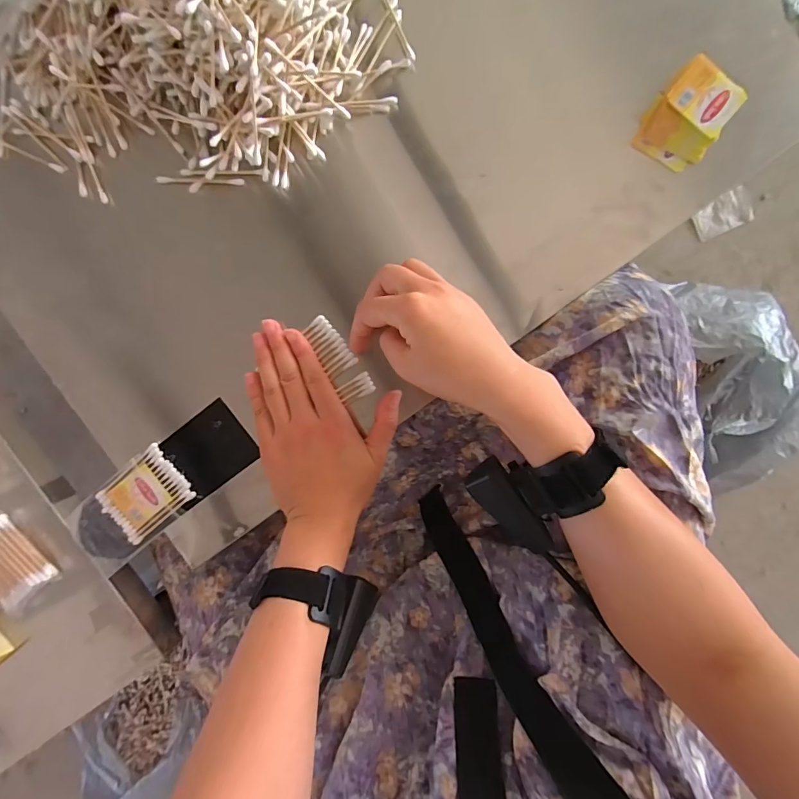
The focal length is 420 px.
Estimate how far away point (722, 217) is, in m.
0.780
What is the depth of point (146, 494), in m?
0.355
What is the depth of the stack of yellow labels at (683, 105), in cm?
32.0
